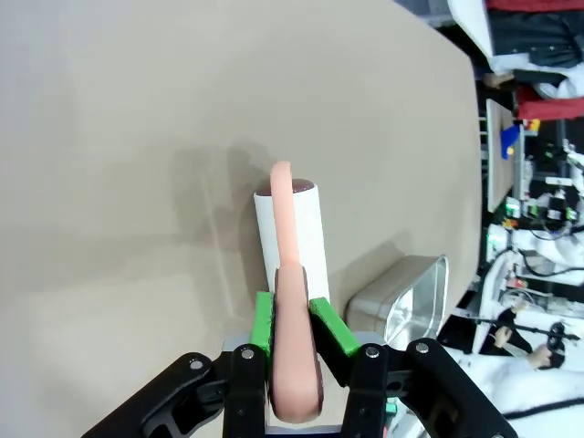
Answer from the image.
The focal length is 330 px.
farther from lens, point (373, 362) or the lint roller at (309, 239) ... The lint roller at (309, 239)
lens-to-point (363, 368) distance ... 0.10 m
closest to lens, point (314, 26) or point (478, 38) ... Point (314, 26)
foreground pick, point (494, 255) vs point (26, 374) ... Point (26, 374)
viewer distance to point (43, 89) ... 0.13 m
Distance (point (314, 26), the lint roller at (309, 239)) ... 0.19 m
